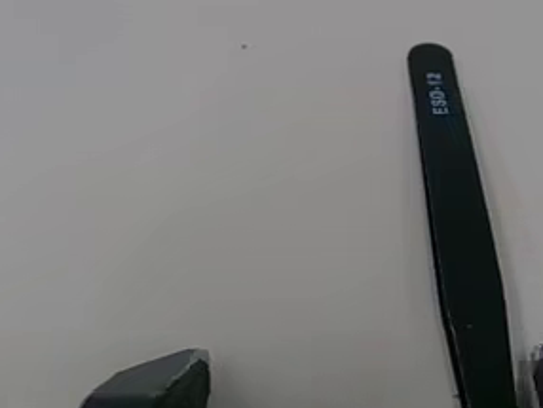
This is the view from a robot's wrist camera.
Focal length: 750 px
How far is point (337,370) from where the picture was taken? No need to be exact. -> 0.10 metres
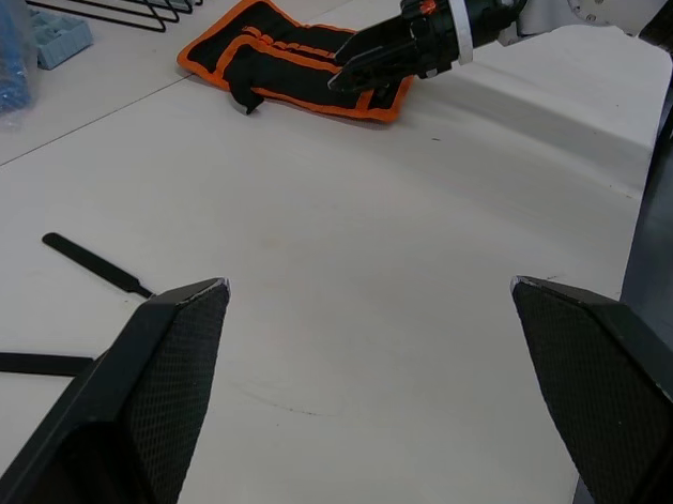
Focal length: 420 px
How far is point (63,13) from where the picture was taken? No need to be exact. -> 0.45 metres
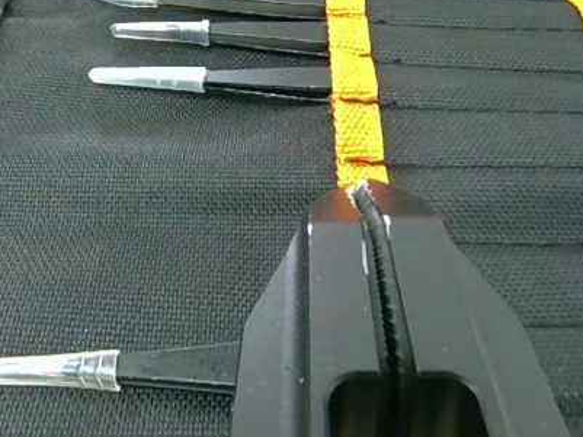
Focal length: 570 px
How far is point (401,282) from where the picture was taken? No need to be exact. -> 0.07 metres
